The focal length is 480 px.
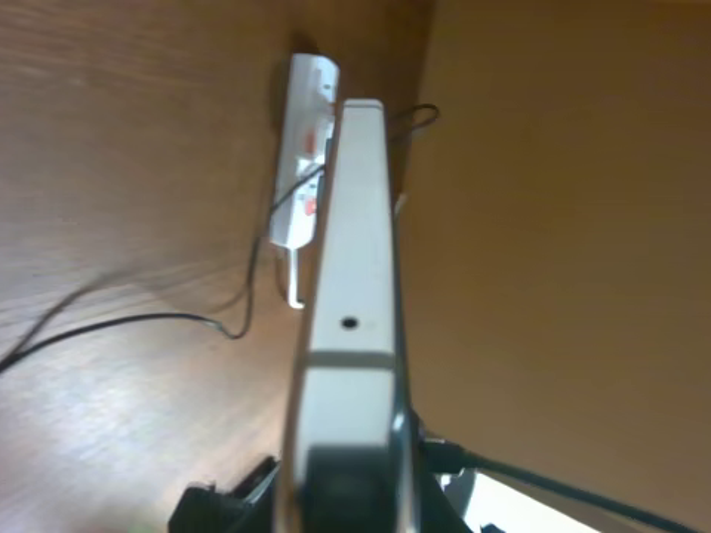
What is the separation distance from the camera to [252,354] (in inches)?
22.85

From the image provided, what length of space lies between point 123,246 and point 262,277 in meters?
0.202

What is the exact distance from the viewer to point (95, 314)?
36.1cm

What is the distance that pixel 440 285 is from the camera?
894mm

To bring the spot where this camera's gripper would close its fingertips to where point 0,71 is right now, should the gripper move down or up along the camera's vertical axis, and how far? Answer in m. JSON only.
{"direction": "up", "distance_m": 0.141}

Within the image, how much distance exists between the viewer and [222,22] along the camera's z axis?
399 mm

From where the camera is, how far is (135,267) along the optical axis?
38.4 cm

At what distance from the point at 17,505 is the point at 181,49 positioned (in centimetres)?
35.5

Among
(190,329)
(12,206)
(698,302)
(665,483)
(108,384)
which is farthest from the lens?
(665,483)

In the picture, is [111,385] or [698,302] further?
[698,302]

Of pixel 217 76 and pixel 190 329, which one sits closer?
pixel 217 76

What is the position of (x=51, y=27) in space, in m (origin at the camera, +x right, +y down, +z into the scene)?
(-0.177, -0.140, 0.281)

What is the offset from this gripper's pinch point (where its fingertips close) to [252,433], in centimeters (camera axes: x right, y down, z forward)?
(-13.6, 18.5, 53.8)

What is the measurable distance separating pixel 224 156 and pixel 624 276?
629 mm

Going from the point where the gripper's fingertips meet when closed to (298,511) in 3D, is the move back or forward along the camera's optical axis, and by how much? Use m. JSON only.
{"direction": "back", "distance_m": 0.037}

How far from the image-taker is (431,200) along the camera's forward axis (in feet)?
2.883

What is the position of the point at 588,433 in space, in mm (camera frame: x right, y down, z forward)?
(395, 282, 800)

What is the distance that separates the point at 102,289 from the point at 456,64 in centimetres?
69.6

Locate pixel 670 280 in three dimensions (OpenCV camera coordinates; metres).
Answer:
(0.476, 0.021, 0.711)

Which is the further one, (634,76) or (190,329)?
(634,76)

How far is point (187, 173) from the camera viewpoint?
40.9 cm

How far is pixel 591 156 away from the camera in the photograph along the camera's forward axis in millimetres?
741

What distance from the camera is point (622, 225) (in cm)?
73.3

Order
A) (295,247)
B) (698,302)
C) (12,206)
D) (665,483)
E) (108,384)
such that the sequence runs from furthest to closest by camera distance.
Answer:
(665,483) → (698,302) → (295,247) → (108,384) → (12,206)

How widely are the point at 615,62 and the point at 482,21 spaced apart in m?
0.225

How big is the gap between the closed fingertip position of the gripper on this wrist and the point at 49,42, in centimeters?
30.9
